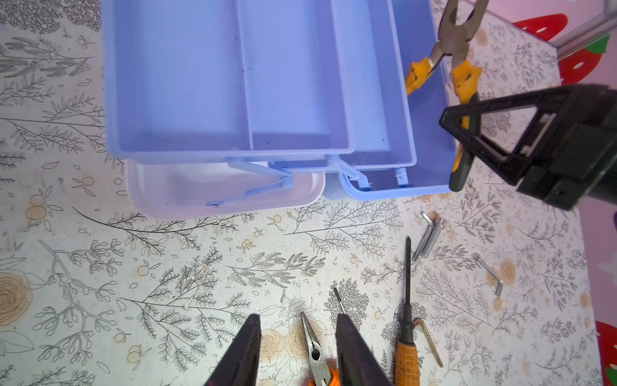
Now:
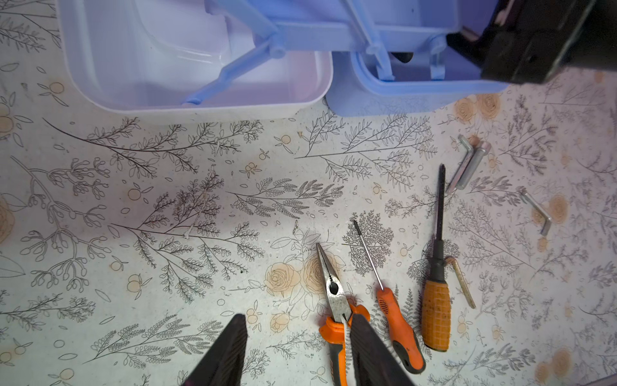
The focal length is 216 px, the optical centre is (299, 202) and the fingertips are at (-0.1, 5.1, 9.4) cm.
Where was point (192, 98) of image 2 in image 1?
[216, 203]
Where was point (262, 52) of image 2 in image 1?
[276, 184]
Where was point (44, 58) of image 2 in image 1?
[81, 157]
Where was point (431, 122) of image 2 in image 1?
[398, 201]
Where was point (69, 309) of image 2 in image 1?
[70, 382]
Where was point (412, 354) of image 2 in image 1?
out of view
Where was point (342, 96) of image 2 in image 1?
[327, 190]
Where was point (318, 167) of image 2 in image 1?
[304, 241]
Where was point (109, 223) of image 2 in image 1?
[118, 297]
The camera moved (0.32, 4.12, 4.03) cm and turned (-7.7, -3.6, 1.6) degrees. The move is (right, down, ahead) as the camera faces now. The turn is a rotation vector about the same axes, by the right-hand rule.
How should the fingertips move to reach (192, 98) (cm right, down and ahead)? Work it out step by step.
In image 1: (216, 203)
Lens distortion: small, but non-square pixels can throw off triangulation
Depth: about 14.3 cm
Right of the camera: about -7.1 cm
Down from the camera: about -6.4 cm
Offset = (right, down, depth) - fingertips = (-7.1, -6.4, 14.3) - (-0.1, 5.1, 9.4) = (-7.0, -11.5, 4.9) cm
If I closed now, would that point be between the fingertips? no
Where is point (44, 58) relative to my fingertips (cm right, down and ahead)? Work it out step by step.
In image 1: (81, 157)
Lens distortion: small
With the camera's turn undone = (81, 157) rotated by (7.7, 3.6, -1.6) degrees = (98, 135)
Disparity in y = 135 - 58 = 77 px
Pixels from centre = 135 - 202 = -67 px
Depth = (focal length * move down - pixels from centre * move ahead) / disparity = (216 * 4.12 - (-67) * 4.03) / 77 = (889.92 - (-270.01)) / 77 = 1159.93 / 77 = 15.1 cm
Right of the camera: about -17.8 cm
Down from the camera: about -9.5 cm
Offset = (right, down, depth) - fingertips = (-17.8, -9.5, 15.1) - (-0.1, 5.1, 9.4) = (-17.7, -14.6, 5.7) cm
If I closed now, would that point be between the fingertips? no
